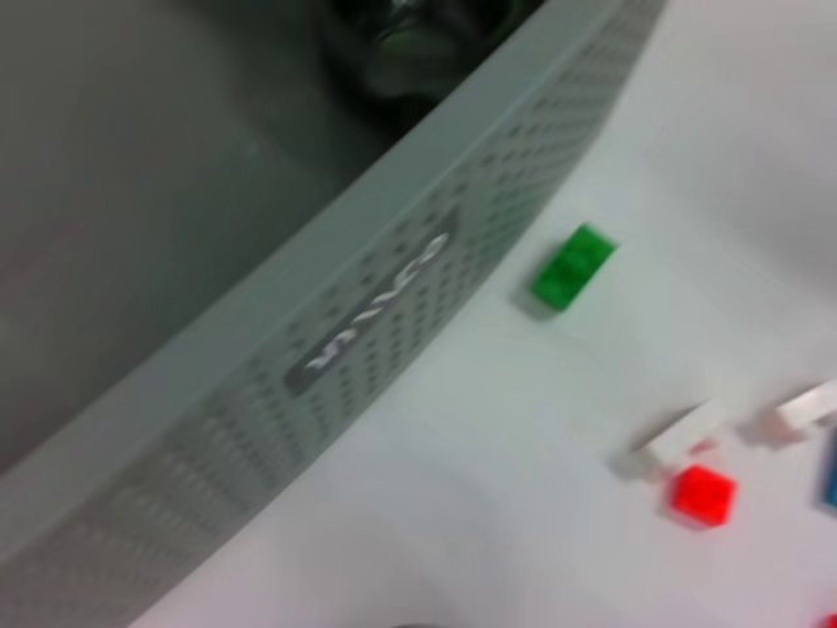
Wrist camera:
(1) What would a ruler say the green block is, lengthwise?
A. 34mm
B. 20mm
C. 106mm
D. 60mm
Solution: A
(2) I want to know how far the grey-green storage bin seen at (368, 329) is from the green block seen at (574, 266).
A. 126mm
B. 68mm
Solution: A
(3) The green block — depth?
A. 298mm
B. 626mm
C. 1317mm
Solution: A
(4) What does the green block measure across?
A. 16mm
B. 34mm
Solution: A
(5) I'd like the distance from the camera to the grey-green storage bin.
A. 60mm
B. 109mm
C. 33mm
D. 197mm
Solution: D
